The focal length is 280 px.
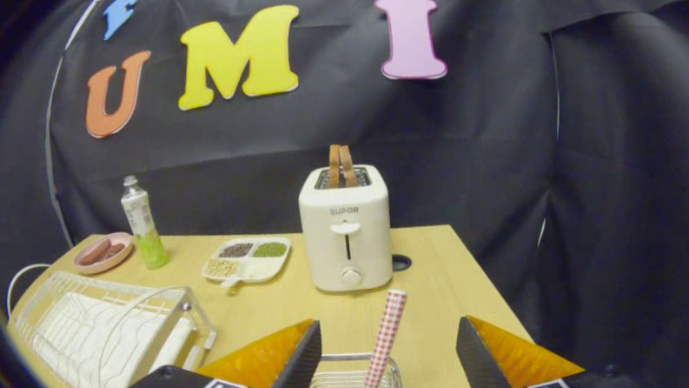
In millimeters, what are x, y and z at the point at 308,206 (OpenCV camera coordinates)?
(-48, 18, 361)

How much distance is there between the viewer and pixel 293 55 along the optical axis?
0.614m

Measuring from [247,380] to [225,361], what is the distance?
1.8 centimetres

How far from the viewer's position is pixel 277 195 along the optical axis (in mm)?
701

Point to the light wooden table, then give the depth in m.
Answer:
[437, 304], 0.348 m

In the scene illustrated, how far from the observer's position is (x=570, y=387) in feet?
0.142

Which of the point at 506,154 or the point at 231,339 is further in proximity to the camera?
the point at 506,154

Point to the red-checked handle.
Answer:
(374, 382)

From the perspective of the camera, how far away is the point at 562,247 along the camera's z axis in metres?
0.570

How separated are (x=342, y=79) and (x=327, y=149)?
0.200 m

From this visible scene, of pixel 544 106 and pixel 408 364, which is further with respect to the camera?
pixel 544 106

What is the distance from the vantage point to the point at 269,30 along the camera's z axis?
593mm

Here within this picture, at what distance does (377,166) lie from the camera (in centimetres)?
68.2

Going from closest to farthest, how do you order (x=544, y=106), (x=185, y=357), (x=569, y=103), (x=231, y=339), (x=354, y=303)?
(x=185, y=357)
(x=231, y=339)
(x=354, y=303)
(x=569, y=103)
(x=544, y=106)

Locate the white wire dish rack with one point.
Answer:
[107,330]

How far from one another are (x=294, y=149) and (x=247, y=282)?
37.7 centimetres

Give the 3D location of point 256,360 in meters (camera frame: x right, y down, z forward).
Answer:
(-0.041, 0.078, 0.094)

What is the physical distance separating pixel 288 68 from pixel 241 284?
0.561 m

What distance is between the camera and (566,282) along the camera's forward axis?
52.9cm

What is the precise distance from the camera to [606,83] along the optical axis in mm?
358
